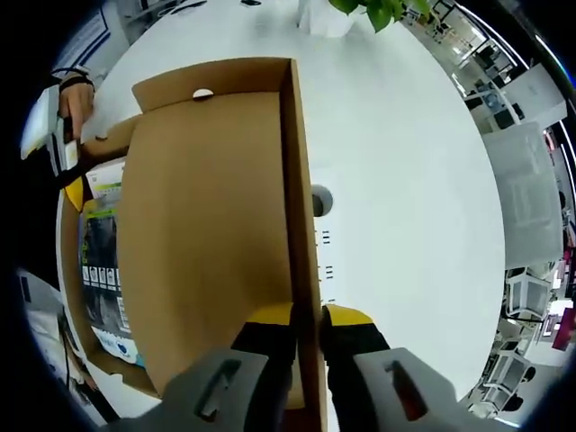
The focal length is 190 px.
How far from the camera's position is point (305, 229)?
0.344 feet

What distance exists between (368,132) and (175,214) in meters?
0.275

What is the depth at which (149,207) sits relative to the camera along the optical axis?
12.6cm

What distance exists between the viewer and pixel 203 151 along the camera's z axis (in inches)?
5.42

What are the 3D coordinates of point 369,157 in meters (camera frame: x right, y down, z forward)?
(0.099, -0.088, 0.250)

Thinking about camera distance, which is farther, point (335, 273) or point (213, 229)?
point (335, 273)

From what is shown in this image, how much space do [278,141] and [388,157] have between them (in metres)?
0.189

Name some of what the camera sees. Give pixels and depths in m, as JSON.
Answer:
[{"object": "raised lid", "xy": [212, 233], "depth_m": 0.131}]

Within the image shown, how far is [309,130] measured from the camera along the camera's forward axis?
24.1 cm

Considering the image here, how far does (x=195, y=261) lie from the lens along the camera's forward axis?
125 mm

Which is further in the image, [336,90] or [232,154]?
[336,90]

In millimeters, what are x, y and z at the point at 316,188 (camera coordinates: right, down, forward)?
(19, -37, 228)

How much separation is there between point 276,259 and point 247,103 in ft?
0.461

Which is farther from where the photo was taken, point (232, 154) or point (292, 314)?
point (232, 154)

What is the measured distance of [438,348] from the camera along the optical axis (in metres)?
0.227

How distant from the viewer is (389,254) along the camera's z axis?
9.17 inches

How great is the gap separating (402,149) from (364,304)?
244 millimetres

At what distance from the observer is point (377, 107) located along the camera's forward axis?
27.3 centimetres
